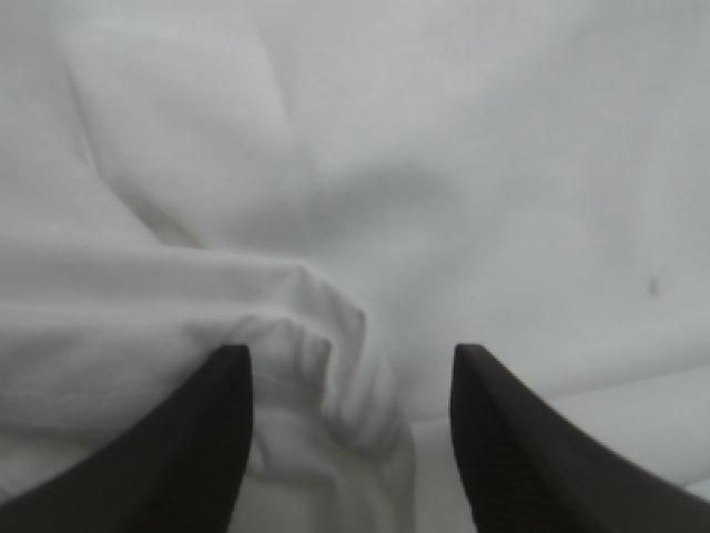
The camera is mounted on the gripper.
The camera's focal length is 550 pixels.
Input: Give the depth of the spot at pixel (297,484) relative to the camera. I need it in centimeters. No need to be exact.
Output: Roughly 14 cm.
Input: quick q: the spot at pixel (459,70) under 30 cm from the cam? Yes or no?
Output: Yes.
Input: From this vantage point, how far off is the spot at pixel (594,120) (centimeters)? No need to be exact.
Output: 14 cm.
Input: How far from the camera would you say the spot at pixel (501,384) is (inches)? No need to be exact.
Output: Roughly 4 in from the viewpoint.
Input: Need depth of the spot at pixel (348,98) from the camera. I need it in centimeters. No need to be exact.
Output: It's 13 cm away.
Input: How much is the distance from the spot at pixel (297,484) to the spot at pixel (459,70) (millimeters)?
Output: My estimate is 110 mm.
